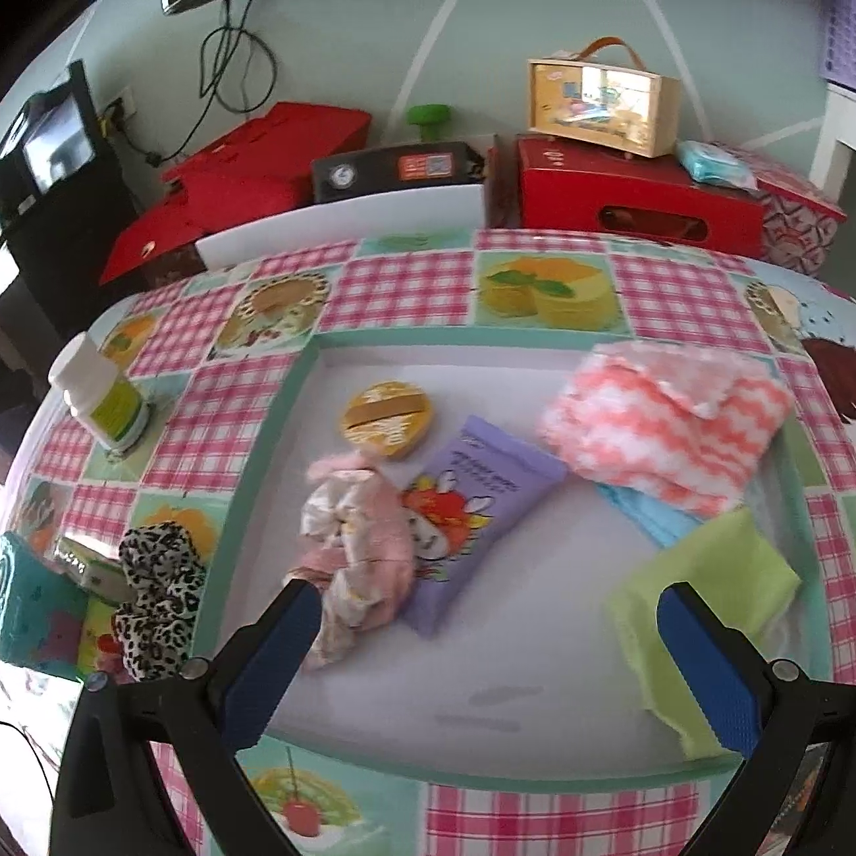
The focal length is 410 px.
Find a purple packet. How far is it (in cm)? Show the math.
Pixel: (487, 477)
Opposite edges: (413, 482), (489, 547)
Size in the image = √((489 - 413)² + (547 - 482)²) = 100 px
Actual size ≈ 4.8 cm
Depth = focal length × actual size / size in the image = 410 × 4.8 / 100 = 19.7 cm
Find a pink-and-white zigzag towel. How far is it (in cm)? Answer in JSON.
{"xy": [677, 423], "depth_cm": 15.4}
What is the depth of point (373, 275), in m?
0.324
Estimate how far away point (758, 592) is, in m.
0.145
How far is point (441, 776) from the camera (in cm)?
12.2
